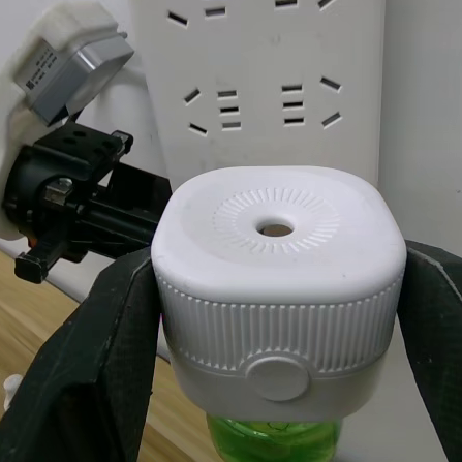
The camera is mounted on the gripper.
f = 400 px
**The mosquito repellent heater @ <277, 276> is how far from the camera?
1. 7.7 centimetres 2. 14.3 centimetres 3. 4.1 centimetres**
1. 7.7 centimetres

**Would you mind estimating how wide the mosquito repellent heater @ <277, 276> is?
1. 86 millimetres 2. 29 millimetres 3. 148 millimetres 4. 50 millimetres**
4. 50 millimetres

